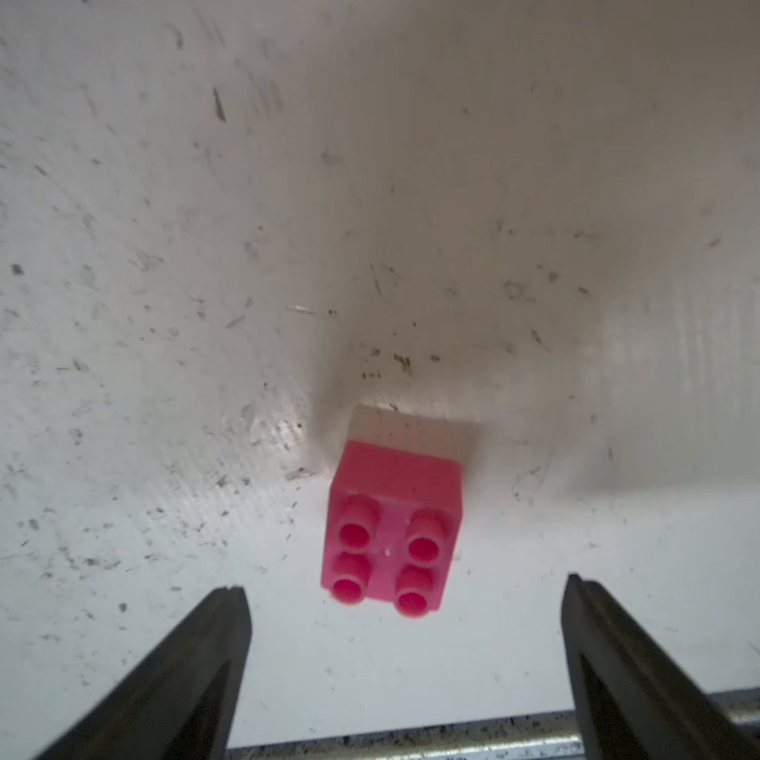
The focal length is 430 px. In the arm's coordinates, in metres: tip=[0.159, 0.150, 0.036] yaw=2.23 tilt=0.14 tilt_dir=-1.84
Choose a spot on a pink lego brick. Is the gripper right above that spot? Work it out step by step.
Pink lego brick: at (390, 533)
Spot straight below the gripper: (404, 577)
Error right in the image ≈ -0.003 m
Error up in the image ≈ 0.009 m
Image right, in the arm's axes = (cos(yaw), sin(yaw)) = (cos(2.23), sin(2.23)) = (-0.612, 0.790)
Image up, in the arm's axes = (-sin(yaw), cos(yaw)) = (-0.790, -0.612)
Move = error right × image right + error up × image up = -0.003 × (-0.612, 0.790) + 0.009 × (-0.790, -0.612) = (-0.005, -0.008) m
Target = tip + move = (0.159, 0.150) + (-0.005, -0.008) = (0.154, 0.142) m
Distance to move = √((-0.005)² + (-0.008)²) = 0.009 m
Lined up (within 0.02 m)? 0.009 < 0.02, so yes
